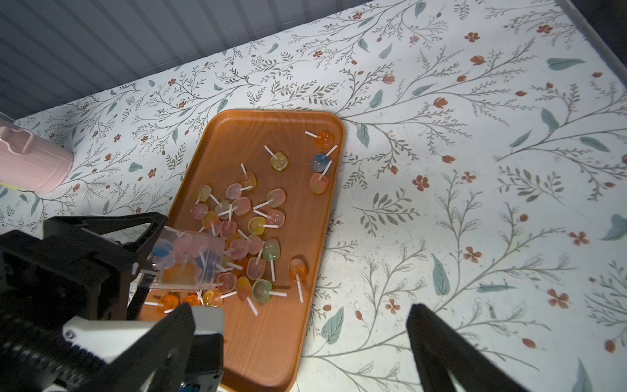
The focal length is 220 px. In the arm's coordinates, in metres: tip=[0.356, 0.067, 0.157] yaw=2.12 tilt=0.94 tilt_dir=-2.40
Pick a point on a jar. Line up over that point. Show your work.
Jar: pixel (189, 261)
Spot straight below the gripper: (340, 312)
Gap right in the image ≈ -0.131 m
Gap up in the image ≈ 0.039 m
Image right, in the arm's axes = (cos(yaw), sin(yaw)) = (cos(2.12), sin(2.12)) = (-0.522, 0.853)
Image up, in the arm's axes = (-sin(yaw), cos(yaw)) = (-0.853, -0.522)
Move = gap right × image right + gap up × image up = -0.131 × (-0.522, 0.853) + 0.039 × (-0.853, -0.522) = (0.035, -0.132) m
New position = tip + move = (0.356, 0.067) + (0.035, -0.132) = (0.391, -0.065) m
Distance to move = √(0.035² + (-0.132)²) = 0.137 m
Already lined up (within 0.02 m)? 0.137 ≥ 0.02, so no
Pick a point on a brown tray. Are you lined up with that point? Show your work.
Brown tray: pixel (271, 339)
Spot straight below the gripper: (340, 312)
Gap right in the image ≈ -0.070 m
Gap up in the image ≈ -0.025 m
Image right, in the arm's axes = (cos(yaw), sin(yaw)) = (cos(2.12), sin(2.12)) = (-0.522, 0.853)
Image up, in the arm's axes = (-sin(yaw), cos(yaw)) = (-0.853, -0.522)
Move = gap right × image right + gap up × image up = -0.070 × (-0.522, 0.853) + (-0.025) × (-0.853, -0.522) = (0.058, -0.047) m
New position = tip + move = (0.356, 0.067) + (0.058, -0.047) = (0.414, 0.020) m
Distance to move = √(0.058² + (-0.047)²) = 0.075 m
Lined up (within 0.02 m)? 0.075 ≥ 0.02, so no
